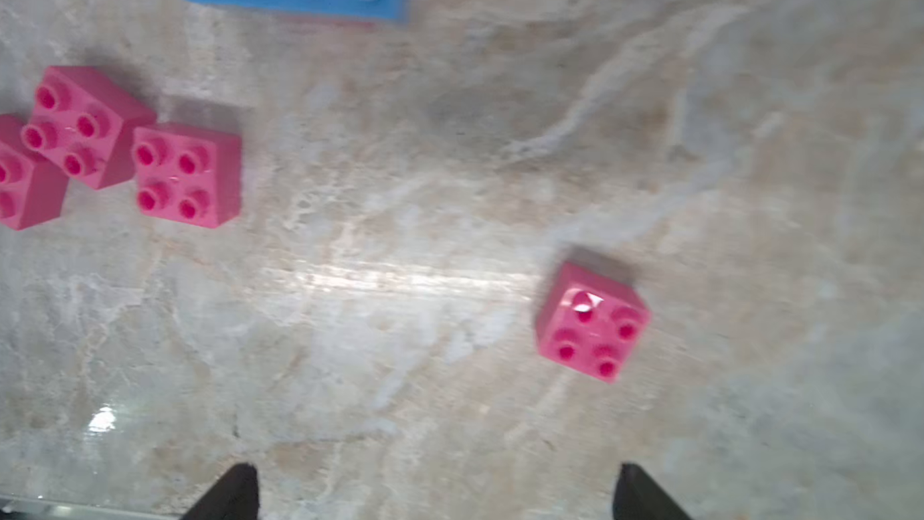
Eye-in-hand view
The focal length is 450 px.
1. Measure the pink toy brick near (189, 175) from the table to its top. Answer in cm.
~2.4 cm
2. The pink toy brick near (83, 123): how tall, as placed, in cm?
~2.4 cm
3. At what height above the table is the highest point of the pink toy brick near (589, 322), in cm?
~2.4 cm
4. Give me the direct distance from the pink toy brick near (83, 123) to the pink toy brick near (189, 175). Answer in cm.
~4.4 cm
